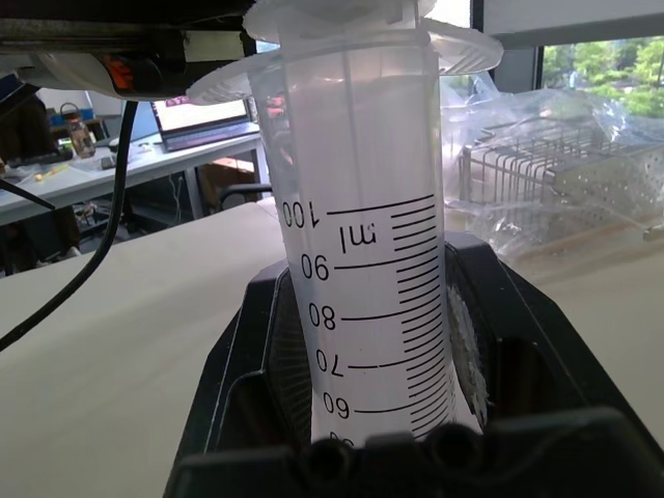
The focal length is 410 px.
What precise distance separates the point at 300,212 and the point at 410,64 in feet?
0.100

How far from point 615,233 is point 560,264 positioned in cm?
4.6

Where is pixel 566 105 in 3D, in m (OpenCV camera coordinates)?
(0.234, -0.140, 0.399)

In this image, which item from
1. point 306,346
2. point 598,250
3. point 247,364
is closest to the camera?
point 247,364

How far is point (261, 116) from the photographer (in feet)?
0.243

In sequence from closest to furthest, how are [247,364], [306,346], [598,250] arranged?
[247,364] < [306,346] < [598,250]

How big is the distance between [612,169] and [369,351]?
35.9 cm

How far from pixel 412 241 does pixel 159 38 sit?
3.07 inches

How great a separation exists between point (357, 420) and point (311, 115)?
0.060 meters

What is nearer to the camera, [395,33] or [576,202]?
[395,33]

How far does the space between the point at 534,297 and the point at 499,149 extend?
0.376 meters

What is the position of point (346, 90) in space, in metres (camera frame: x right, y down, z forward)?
(0.003, -0.025, 0.066)

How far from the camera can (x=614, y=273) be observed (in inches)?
12.62

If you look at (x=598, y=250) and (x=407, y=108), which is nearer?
(x=407, y=108)

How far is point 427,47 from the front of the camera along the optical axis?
0.068 meters

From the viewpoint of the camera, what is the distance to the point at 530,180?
1.162ft

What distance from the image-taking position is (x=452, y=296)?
0.081 m

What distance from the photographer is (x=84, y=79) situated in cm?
12.2

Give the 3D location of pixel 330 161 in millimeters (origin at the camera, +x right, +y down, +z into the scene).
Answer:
(0, -14, 69)

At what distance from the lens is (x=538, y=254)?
33.3 centimetres

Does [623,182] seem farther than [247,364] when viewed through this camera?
Yes

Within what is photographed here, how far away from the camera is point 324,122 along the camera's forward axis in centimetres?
6.8

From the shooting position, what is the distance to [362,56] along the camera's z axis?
0.214 feet
